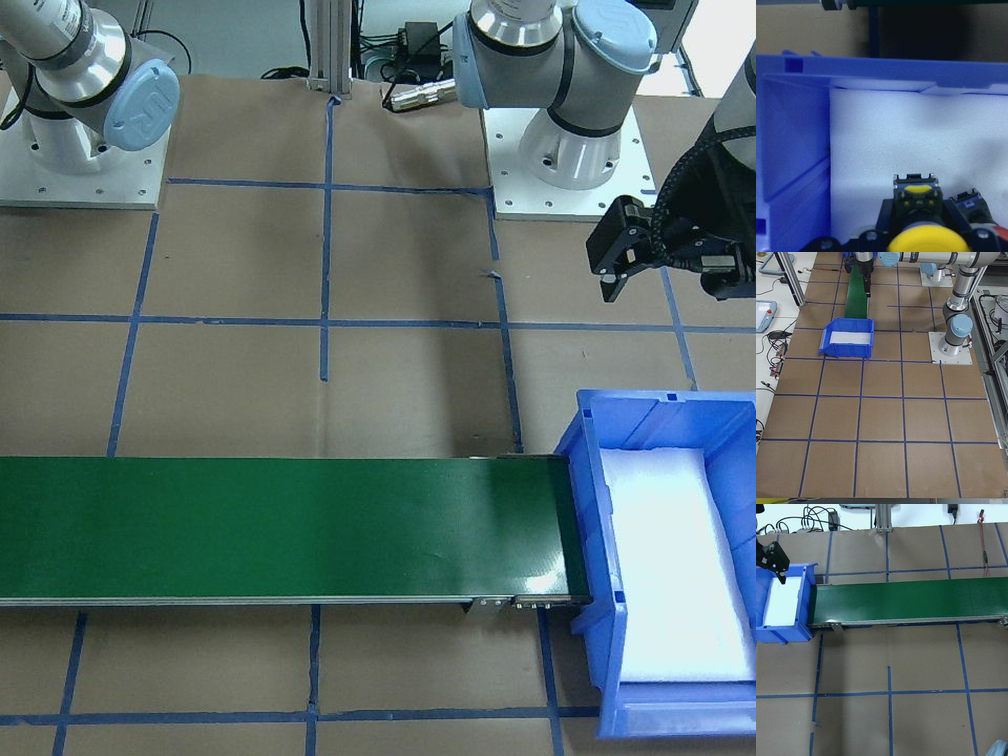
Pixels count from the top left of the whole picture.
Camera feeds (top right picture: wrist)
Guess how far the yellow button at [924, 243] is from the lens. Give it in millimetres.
106 mm
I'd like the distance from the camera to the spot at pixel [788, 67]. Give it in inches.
5.5 in
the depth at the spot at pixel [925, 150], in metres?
0.250 m
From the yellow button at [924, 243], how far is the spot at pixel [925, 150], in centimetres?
14.9 cm
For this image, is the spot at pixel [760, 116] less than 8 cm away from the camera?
No
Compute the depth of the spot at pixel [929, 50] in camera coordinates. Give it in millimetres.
267 mm
